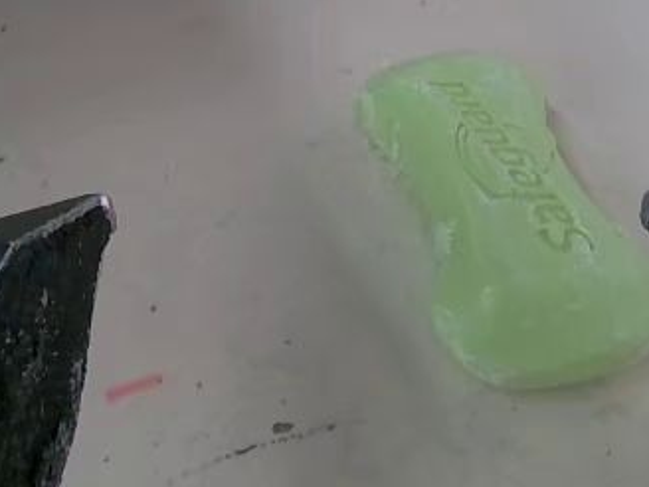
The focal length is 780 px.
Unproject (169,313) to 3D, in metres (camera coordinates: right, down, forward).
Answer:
(-0.033, 0.015, 0.165)

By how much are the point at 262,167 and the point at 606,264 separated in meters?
0.085

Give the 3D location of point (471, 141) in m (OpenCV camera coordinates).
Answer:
(0.033, -0.023, 0.175)

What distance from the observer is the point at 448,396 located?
15.6 centimetres

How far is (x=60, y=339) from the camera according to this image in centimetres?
8.4

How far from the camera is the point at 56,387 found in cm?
8.3

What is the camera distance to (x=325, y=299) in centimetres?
16.9

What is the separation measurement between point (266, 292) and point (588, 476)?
0.240ft

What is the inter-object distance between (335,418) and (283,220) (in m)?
0.051

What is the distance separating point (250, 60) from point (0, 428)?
0.167 m

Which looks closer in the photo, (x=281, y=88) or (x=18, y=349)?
(x=18, y=349)

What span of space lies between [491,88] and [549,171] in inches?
1.11

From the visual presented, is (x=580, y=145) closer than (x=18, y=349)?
No

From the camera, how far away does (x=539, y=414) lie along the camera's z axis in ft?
0.504

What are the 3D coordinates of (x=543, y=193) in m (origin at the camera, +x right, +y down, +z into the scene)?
(0.047, -0.011, 0.166)

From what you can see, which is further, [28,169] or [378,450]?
[28,169]

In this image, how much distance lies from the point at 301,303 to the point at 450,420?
0.039 m

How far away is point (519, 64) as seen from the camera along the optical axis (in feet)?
0.747

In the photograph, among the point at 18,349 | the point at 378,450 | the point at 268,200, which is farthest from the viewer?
the point at 268,200

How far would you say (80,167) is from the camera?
0.190 metres

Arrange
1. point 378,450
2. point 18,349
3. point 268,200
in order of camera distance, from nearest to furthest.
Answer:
point 18,349, point 378,450, point 268,200

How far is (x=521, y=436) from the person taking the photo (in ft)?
0.494

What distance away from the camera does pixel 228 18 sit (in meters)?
0.234
